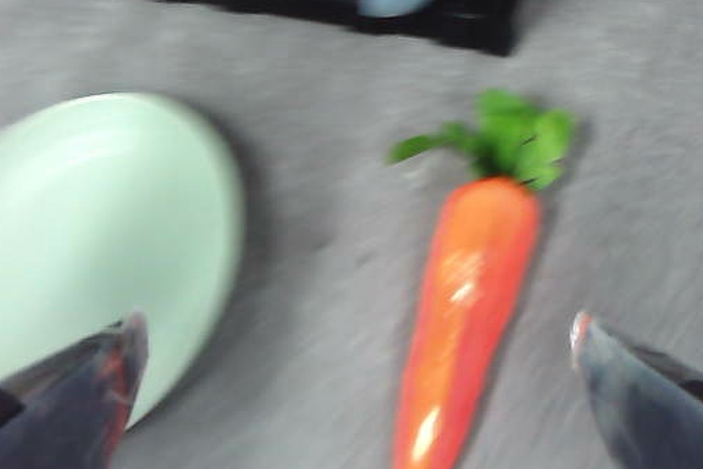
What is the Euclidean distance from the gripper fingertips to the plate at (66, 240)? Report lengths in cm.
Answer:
27.7
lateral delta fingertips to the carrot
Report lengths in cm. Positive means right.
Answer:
4.1
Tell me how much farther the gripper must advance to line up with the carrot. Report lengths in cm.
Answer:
10.3
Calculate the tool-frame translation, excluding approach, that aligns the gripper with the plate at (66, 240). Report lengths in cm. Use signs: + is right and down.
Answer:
-16.8, 7.1
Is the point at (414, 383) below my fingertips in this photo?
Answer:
yes
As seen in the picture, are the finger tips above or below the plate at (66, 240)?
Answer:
below
